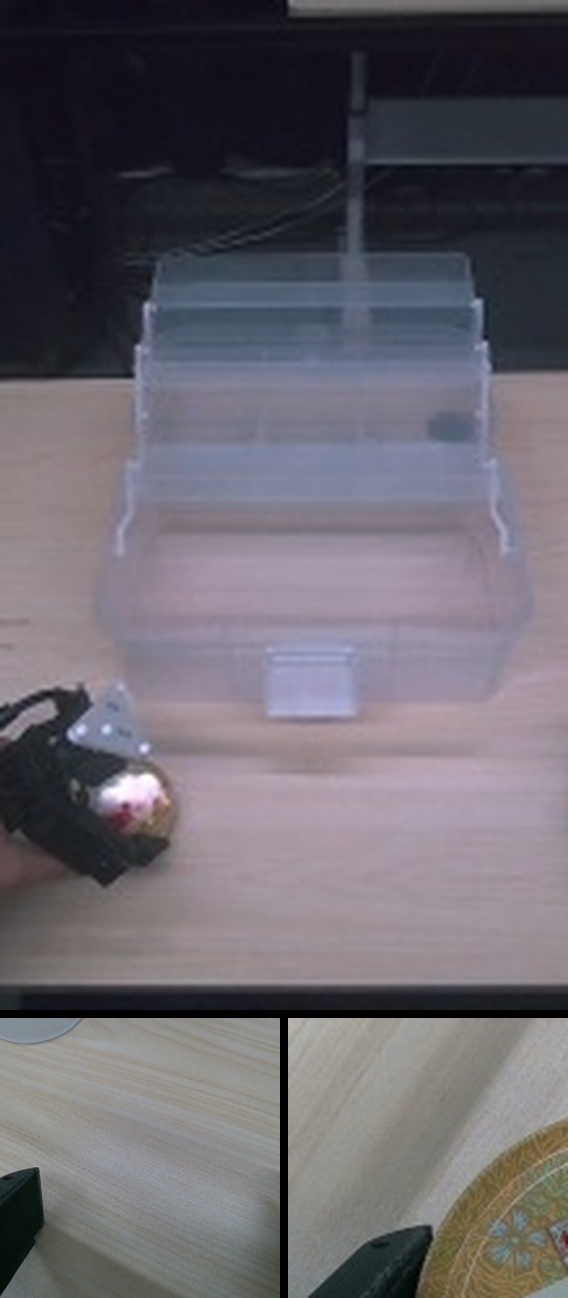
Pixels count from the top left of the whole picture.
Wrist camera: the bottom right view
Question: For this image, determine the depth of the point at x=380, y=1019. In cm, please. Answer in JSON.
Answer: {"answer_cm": 12.8}

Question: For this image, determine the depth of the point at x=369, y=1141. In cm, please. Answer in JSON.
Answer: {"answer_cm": 12.0}

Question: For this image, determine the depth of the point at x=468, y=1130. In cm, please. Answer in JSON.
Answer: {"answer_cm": 11.6}

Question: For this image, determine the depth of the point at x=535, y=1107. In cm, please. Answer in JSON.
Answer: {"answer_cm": 11.4}

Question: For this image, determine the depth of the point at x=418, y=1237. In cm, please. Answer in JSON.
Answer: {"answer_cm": 8.8}

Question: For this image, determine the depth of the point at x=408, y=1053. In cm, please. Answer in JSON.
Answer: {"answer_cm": 12.4}

